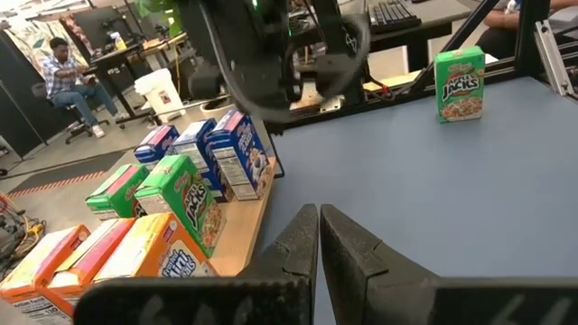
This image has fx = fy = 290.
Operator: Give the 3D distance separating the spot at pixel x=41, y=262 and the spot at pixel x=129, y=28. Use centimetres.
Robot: about 410.3 cm
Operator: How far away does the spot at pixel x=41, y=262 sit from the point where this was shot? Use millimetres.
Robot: about 268 mm
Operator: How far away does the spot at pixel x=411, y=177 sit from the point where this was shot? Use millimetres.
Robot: about 460 mm
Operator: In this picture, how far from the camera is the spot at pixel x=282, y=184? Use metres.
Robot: about 0.545 m
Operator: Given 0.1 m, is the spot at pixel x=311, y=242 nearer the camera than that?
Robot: yes
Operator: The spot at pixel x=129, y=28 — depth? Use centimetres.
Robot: about 353.9 cm
